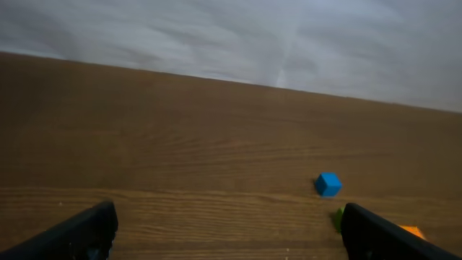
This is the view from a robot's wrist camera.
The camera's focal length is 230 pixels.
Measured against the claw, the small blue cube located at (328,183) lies right.
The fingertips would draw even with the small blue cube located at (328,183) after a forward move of 22.0 centimetres.
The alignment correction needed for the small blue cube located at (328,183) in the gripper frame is 15.1 centimetres to the right and 16.0 centimetres down.
